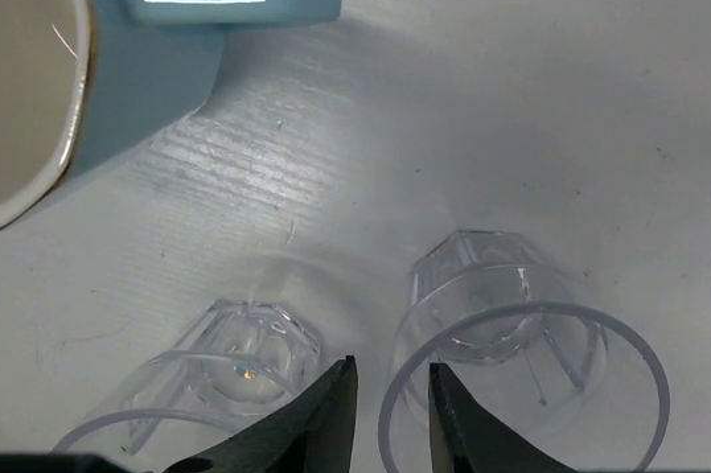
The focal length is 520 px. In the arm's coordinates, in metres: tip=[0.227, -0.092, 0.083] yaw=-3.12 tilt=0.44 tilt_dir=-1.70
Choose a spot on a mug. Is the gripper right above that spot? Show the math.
Mug: at (94, 69)
Spot straight below the gripper: (386, 273)
Gap right in the image ~ -0.048 m
Gap up in the image ~ 0.080 m
Image right, in the arm's axes = (cos(yaw), sin(yaw)) = (cos(-3.12), sin(-3.12)) = (-1.000, -0.022)
Image up, in the arm's axes = (-sin(yaw), cos(yaw)) = (0.022, -1.000)
Move = gap right * image right + gap up * image up = -0.048 * (-1.000, -0.022) + 0.080 * (0.022, -1.000) = (0.050, -0.079) m
New position = tip + move = (0.227, -0.092) + (0.050, -0.079) = (0.277, -0.171) m
Distance to move = sqrt(0.050**2 + (-0.079)**2) = 0.093 m
Lined up (within 0.02 m)? 0.093 >= 0.02, so no
